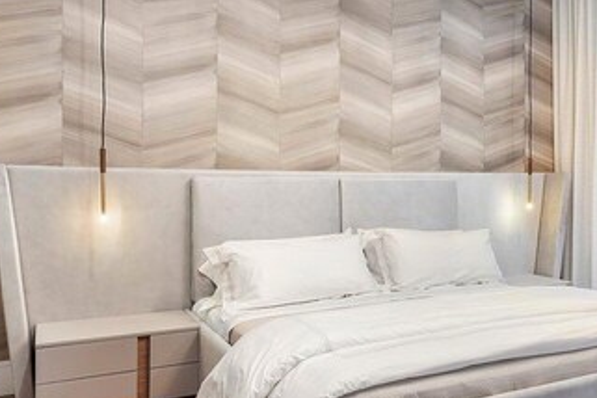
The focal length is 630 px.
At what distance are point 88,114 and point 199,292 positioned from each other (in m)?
1.16

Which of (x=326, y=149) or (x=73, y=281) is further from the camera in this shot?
(x=326, y=149)

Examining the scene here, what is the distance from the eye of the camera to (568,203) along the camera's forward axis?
4.65 metres

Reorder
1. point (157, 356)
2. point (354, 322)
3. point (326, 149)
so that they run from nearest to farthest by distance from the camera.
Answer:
point (354, 322), point (157, 356), point (326, 149)

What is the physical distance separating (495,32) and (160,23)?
8.12 ft

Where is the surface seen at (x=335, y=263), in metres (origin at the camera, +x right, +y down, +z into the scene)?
(0.22, 0.36, 3.51)

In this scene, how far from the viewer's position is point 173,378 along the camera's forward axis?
3.35 metres

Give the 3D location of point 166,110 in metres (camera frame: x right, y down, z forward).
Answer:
(-0.75, -0.51, 3.86)

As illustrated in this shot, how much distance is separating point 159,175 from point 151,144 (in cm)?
23

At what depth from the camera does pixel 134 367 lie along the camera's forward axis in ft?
10.8

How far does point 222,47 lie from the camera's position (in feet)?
13.0

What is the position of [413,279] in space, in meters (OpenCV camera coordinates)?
(0.68, 0.47, 3.62)

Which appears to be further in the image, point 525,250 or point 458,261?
point 525,250

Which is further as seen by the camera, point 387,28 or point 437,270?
point 387,28

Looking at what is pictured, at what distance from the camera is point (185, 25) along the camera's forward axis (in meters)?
3.90

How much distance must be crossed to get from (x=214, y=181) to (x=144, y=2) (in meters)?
1.10

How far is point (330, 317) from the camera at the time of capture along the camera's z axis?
8.64 feet

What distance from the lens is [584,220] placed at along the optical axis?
14.8 feet

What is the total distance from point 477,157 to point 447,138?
1.00ft

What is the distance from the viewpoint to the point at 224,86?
13.1ft

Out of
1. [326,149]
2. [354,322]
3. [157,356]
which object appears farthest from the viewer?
[326,149]

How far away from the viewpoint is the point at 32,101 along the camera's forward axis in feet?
11.9

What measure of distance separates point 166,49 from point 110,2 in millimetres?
373
